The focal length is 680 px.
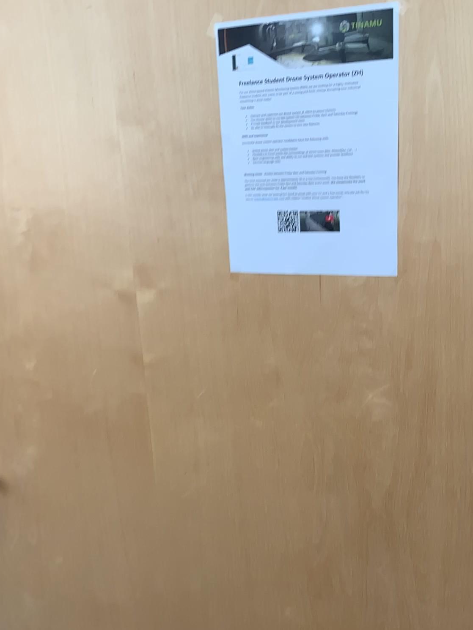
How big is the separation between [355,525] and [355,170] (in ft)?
1.53

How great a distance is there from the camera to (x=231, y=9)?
2.52 feet

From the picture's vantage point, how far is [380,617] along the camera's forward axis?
935mm

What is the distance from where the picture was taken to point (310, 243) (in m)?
0.81

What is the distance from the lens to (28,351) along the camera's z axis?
1024 millimetres

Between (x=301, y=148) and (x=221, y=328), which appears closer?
(x=301, y=148)

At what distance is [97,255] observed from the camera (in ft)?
3.05

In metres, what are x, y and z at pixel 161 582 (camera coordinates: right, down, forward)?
(-0.12, 0.41, 1.06)

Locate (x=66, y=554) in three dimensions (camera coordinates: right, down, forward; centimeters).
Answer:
(-28, 39, 113)

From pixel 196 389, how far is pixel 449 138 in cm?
46

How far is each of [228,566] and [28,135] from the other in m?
0.67

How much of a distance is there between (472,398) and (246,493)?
341mm

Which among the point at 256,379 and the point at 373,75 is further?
the point at 256,379

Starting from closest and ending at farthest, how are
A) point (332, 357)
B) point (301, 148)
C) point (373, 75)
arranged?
point (373, 75), point (301, 148), point (332, 357)

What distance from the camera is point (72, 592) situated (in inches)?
45.4

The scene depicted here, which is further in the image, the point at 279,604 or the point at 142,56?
the point at 279,604

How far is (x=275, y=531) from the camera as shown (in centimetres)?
96

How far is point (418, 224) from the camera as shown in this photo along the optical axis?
77 centimetres

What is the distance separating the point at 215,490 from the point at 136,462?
129 mm

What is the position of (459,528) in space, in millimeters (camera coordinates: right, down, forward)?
(277, 266, 854)

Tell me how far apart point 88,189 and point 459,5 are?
50cm

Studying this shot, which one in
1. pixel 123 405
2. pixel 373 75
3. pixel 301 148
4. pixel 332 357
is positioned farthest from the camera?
pixel 123 405

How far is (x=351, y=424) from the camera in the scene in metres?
0.87
